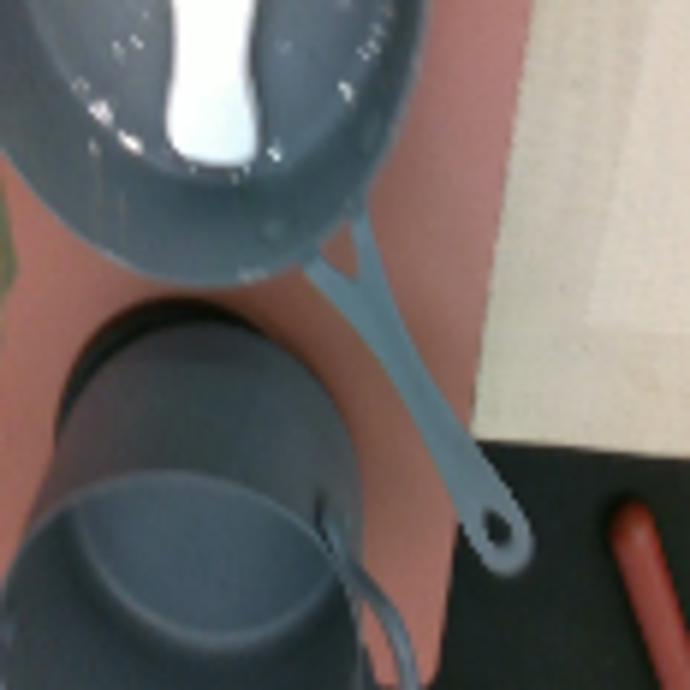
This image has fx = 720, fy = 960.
**Question:** Work out whether the spot at pixel (318, 318) or the white fish at pixel (217, 74) is the more distant one.
A) the white fish at pixel (217, 74)
B) the spot at pixel (318, 318)
**Answer:** B) the spot at pixel (318, 318)

**Question:** Work out whether the spot at pixel (223, 133) or the spot at pixel (550, 324) is the more distant one.
A) the spot at pixel (223, 133)
B) the spot at pixel (550, 324)
**Answer:** B) the spot at pixel (550, 324)

**Question:** Work out whether the spot at pixel (550, 574) or the spot at pixel (193, 98) is the more distant one.
A) the spot at pixel (550, 574)
B) the spot at pixel (193, 98)
**Answer:** A) the spot at pixel (550, 574)

**Question:** What's the camera's distance to the spot at pixel (597, 419)?
A) 33.2 centimeters
B) 20.9 centimeters
**Answer:** A) 33.2 centimeters

